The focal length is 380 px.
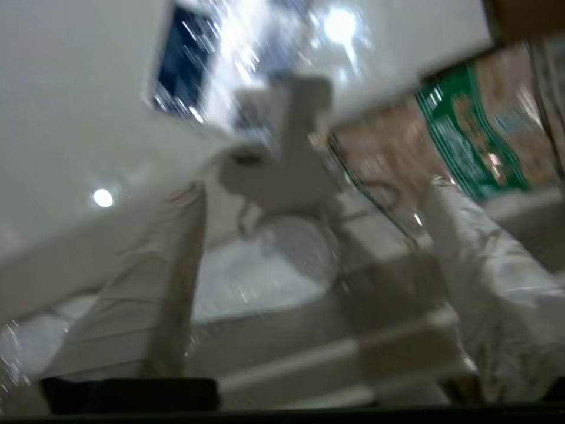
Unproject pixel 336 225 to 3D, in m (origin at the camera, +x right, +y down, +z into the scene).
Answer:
(0.076, 0.019, 0.528)

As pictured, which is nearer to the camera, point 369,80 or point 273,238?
point 369,80

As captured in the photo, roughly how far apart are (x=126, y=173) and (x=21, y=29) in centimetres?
12.7

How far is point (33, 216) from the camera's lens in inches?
12.95

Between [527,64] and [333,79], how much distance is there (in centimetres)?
28.8

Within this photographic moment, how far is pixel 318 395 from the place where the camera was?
1.401 ft

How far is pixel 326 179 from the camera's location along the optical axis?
20.10 inches

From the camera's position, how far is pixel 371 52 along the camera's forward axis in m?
0.27

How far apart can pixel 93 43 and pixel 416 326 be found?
437mm

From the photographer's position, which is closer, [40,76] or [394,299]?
[40,76]

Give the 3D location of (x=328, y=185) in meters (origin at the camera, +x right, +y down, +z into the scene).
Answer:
(0.062, -0.035, 0.512)

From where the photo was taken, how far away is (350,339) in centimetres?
47.2

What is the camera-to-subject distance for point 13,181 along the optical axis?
12.59 inches

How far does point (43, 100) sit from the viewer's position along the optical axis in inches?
11.63

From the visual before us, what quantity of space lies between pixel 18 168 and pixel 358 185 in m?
0.37

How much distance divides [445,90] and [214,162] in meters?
0.29

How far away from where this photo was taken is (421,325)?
45.3 centimetres

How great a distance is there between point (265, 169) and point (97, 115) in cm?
24.9

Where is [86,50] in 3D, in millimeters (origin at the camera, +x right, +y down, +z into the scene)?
(-146, -120, 281)

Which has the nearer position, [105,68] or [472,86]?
[105,68]

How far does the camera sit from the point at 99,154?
0.31 meters
